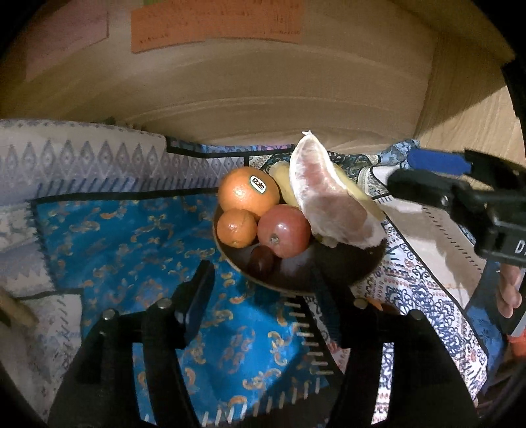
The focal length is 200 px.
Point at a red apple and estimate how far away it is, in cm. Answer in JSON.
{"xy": [284, 230], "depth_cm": 17.1}
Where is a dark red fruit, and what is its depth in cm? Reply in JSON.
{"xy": [261, 262], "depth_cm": 16.5}
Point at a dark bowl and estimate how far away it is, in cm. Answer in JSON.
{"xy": [348, 263], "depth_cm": 18.2}
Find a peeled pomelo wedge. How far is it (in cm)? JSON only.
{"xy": [329, 201], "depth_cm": 16.1}
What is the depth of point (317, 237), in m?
0.195
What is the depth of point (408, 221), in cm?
24.6
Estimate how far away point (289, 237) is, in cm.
17.1
